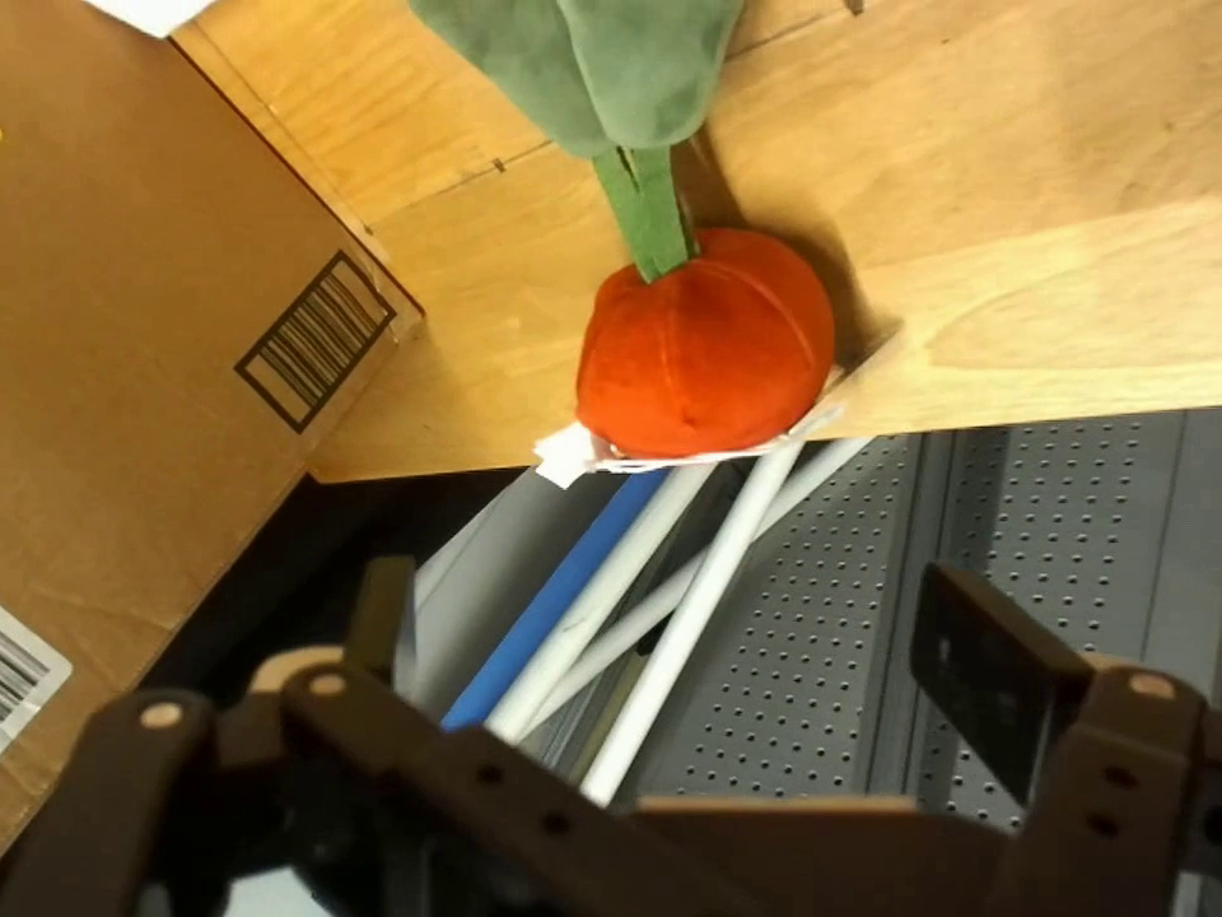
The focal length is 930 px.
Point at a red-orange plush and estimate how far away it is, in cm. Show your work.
Location: (705, 345)
Edges: (582, 343), (834, 343)
Size in the image = 834 - 582 = 252 px
True size ~ 7.9 cm
Distance from the camera = focal length * true size / size in the image = 930 * 7.9 / 252 = 29.2 cm
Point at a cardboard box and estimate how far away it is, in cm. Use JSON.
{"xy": [56, 355], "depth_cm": 33.3}
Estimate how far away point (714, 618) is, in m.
1.06
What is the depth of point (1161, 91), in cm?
21.5
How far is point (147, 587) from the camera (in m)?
0.35
